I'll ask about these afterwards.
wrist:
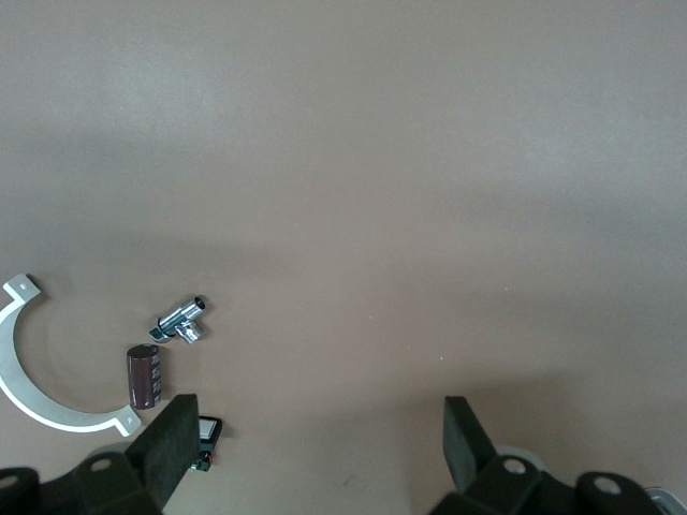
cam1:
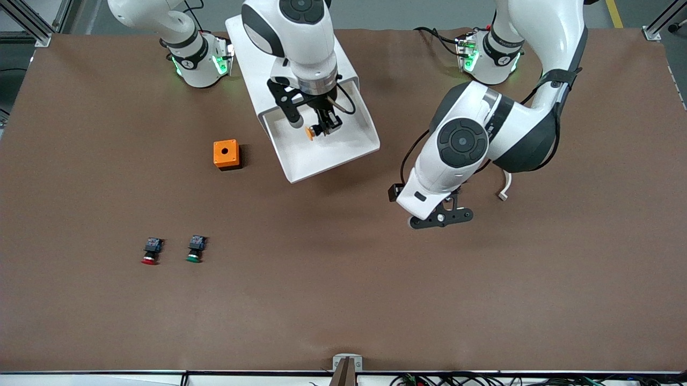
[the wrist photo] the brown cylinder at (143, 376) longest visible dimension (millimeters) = 67
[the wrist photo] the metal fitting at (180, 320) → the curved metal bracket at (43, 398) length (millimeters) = 203
